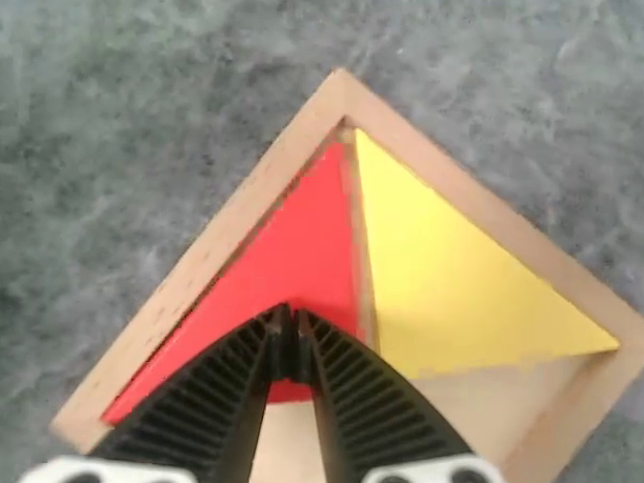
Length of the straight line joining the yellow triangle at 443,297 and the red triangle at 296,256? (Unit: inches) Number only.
1.6

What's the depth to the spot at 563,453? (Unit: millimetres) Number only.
138

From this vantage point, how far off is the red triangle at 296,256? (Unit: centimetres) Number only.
12.5

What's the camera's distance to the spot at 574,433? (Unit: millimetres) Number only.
138

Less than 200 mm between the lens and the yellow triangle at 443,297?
yes

